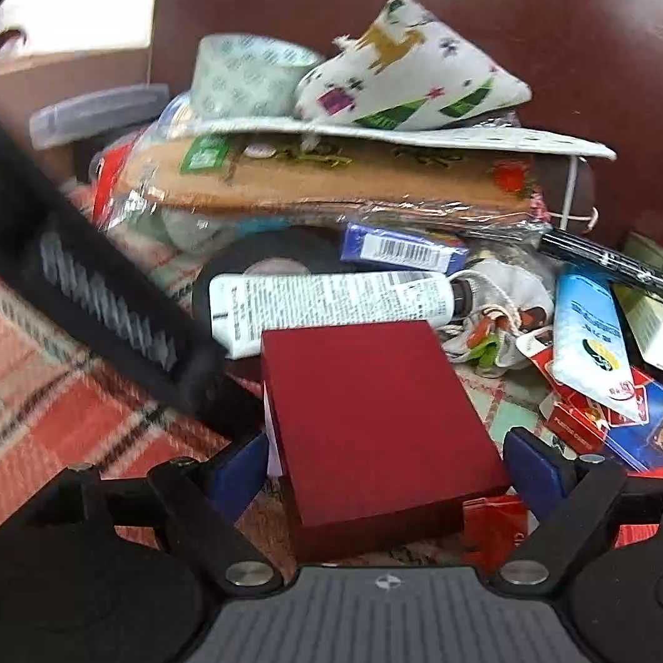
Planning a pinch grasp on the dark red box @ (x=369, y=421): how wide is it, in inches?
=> 2.3 in.
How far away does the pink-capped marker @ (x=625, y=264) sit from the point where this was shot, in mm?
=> 219 mm.
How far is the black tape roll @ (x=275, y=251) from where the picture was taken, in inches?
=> 8.7 in.
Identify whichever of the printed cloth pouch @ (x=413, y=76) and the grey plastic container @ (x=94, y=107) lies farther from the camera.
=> The grey plastic container.
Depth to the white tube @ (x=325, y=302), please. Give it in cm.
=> 19.0 cm.
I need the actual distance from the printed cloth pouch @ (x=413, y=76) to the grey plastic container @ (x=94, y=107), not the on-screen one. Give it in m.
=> 0.276 m.
